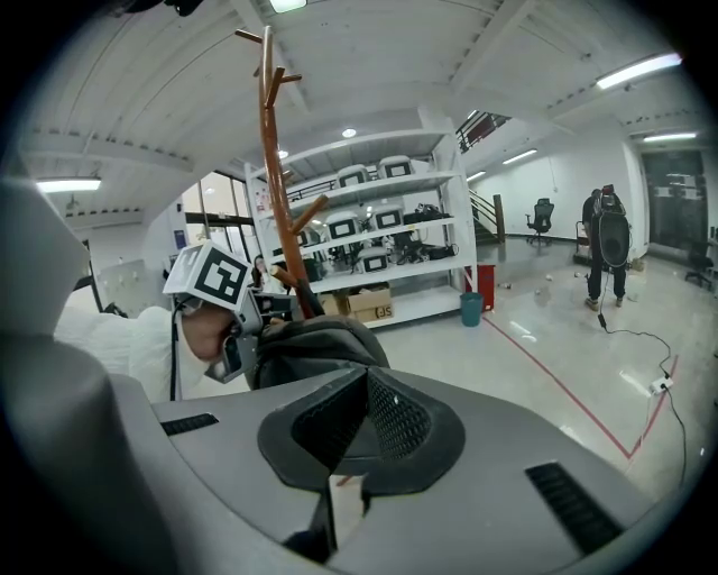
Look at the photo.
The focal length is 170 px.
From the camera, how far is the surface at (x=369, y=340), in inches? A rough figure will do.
approx. 11 in
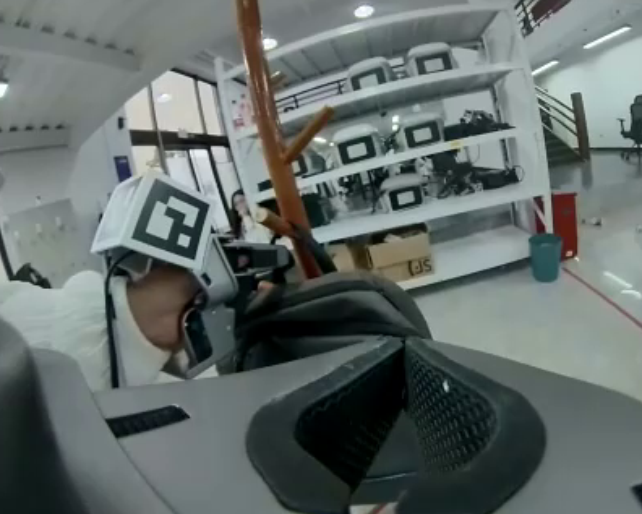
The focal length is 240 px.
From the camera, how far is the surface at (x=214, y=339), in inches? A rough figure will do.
approx. 9 in
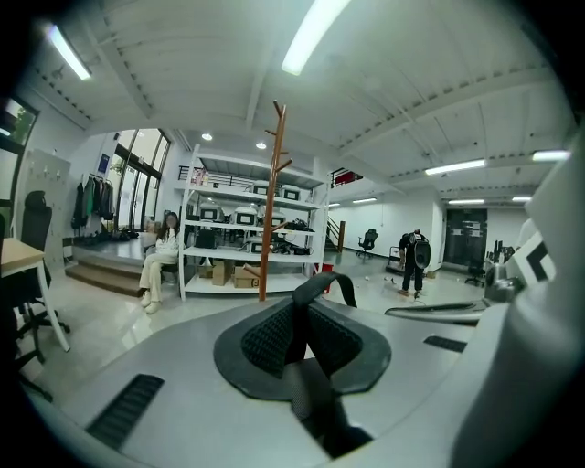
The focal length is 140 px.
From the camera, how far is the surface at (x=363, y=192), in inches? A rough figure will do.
approx. 197 in
